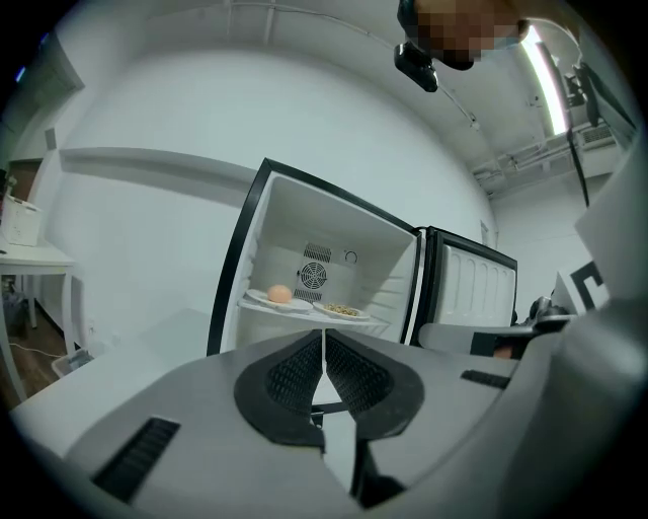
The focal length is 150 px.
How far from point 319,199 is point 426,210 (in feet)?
1.846

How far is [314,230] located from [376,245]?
19.8 cm

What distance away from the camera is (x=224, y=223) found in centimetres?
45.5

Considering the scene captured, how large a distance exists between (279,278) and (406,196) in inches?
22.02

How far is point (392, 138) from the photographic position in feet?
1.700

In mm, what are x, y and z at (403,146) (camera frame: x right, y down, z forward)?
(352, -482, 536)

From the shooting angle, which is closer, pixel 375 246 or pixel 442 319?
pixel 442 319

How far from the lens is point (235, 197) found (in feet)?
1.504

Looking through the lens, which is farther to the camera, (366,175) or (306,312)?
(366,175)

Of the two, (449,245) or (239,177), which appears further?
(239,177)

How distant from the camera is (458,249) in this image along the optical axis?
304mm

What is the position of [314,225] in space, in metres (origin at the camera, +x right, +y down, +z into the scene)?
(-0.023, -0.089, 0.426)

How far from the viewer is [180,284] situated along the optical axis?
1.349ft

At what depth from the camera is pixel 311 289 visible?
469mm

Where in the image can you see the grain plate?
(342, 311)

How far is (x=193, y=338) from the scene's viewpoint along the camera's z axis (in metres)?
0.405

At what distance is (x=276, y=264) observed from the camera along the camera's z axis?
43.3 cm

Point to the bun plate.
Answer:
(299, 305)

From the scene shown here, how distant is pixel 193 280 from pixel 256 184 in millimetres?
437
